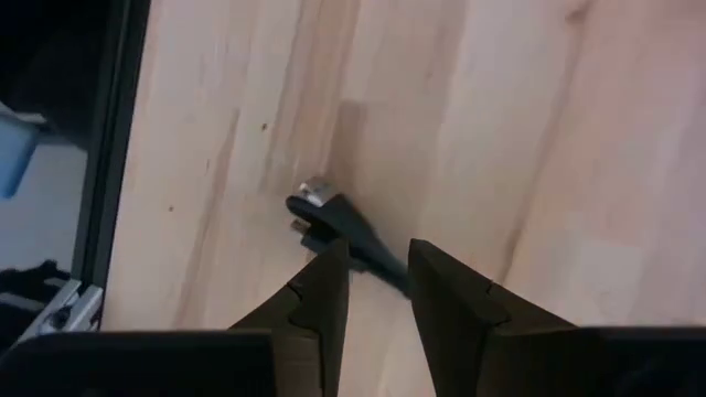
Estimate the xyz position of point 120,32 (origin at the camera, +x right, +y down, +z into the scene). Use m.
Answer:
(-0.104, -0.075, 0.162)

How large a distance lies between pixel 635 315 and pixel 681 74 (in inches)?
3.74

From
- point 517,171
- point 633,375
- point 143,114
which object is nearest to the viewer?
point 633,375

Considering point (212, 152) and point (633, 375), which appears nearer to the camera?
point (633, 375)

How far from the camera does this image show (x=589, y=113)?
0.462 ft

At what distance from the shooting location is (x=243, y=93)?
0.16m

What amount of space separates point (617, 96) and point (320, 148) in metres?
0.12

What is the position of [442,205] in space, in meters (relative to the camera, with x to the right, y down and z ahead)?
(0.039, 0.003, 0.151)

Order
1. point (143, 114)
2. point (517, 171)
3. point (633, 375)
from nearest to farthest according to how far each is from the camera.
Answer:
1. point (633, 375)
2. point (517, 171)
3. point (143, 114)

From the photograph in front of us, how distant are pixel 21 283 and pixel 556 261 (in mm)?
255

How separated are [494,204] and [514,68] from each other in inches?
2.18

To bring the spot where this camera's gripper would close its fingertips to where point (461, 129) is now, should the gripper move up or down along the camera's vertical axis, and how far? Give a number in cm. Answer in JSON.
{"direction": "up", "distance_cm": 4.7}

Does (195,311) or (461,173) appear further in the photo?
(195,311)

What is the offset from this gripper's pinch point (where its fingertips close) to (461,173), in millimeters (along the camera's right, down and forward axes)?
(36, -29, 40)

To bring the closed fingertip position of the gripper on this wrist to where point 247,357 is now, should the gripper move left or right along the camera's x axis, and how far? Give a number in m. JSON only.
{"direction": "left", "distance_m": 0.021}

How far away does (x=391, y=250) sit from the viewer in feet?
0.50

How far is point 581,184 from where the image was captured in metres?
0.14

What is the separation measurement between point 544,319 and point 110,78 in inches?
7.55

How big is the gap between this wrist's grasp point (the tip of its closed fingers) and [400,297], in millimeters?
52

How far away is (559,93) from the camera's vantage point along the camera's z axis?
0.466ft

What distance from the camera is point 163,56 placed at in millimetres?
165

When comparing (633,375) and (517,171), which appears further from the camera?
(517,171)

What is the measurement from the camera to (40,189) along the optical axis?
0.575 feet

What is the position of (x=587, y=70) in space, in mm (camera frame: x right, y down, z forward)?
(94, -50, 140)

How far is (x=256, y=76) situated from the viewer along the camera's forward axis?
0.16 m

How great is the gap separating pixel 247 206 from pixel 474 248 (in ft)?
0.33

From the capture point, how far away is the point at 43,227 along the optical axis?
0.18 m
